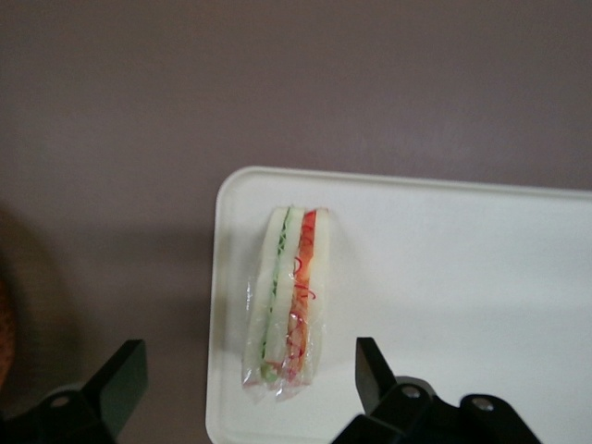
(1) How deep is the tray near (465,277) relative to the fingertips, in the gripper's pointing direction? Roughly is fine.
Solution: 15 centimetres
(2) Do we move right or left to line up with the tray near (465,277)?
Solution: Right
